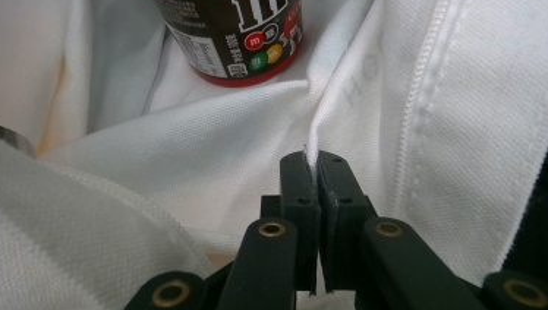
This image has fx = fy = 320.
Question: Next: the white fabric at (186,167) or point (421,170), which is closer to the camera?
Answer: Point (421,170), I think.

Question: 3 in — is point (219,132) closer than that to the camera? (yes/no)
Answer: No

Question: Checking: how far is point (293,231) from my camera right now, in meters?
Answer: 0.07 m or so.

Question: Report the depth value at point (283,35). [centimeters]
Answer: 14 cm or so.

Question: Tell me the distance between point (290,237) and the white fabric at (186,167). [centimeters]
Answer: Around 7 cm, point to point.

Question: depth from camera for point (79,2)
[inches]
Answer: I'd estimate 6 in.

